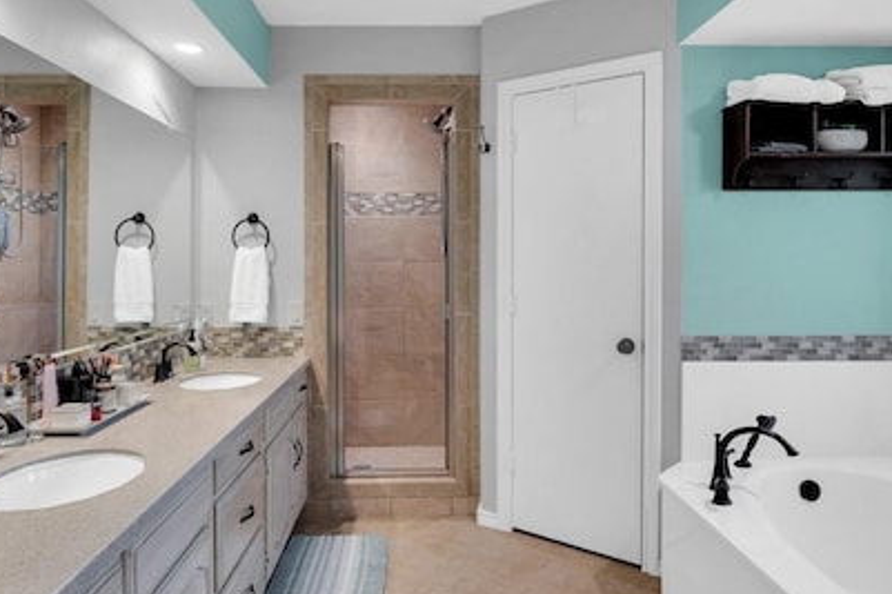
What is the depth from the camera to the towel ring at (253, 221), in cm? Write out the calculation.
Edge pixels: (230, 236), (270, 236)
True size across the view ≈ 20.2 cm
Size in pixels = 270 - 230 = 40 px
Focal length ≈ 620 px
Distance = focal length * true size / size in pixels = 620 * 20.2 / 40 = 313.1 cm
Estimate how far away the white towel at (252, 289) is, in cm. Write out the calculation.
Edge pixels: (252, 246), (248, 323)
True size across the view ≈ 38.6 cm
Size in pixels = sqrt((252 - 248)^2 + (323 - 246)^2) = 77 px
Distance = focal length * true size / size in pixels = 620 * 38.6 / 77 = 310.8 cm
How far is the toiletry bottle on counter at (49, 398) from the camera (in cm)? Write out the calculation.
Edge pixels: (51, 361), (47, 433)
True size across the view ≈ 21.5 cm
Size in pixels = sqrt((51 - 47)^2 + (433 - 361)^2) = 72 px
Distance = focal length * true size / size in pixels = 620 * 21.5 / 72 = 185.1 cm
